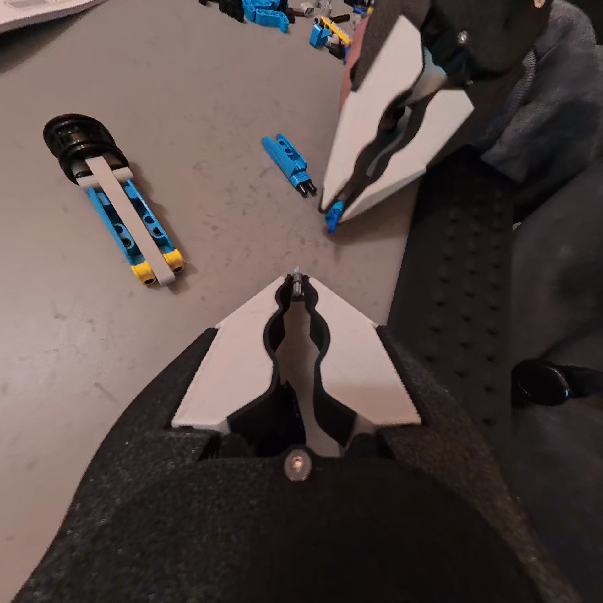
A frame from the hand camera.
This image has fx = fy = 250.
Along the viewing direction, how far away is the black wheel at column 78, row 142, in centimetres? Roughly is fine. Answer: 12 cm
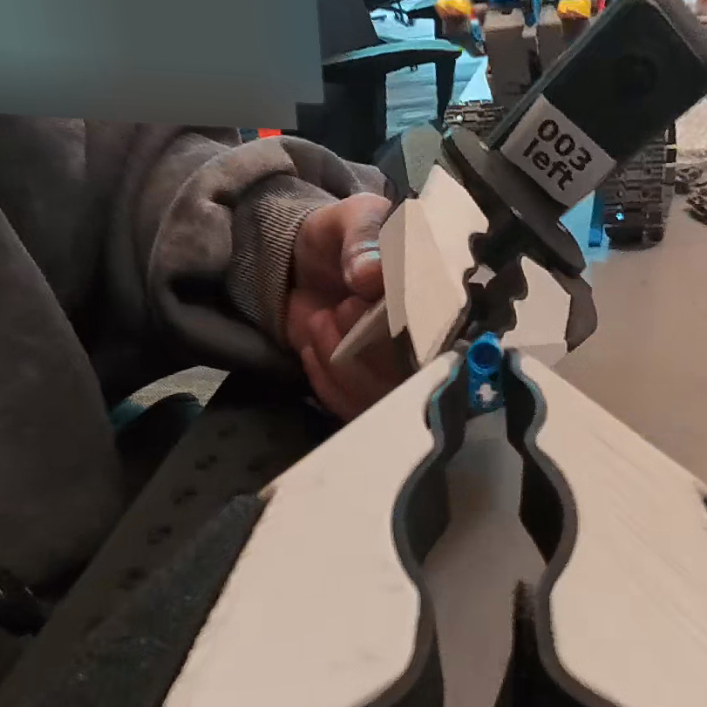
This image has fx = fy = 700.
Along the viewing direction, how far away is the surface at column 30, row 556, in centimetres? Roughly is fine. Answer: 33 cm
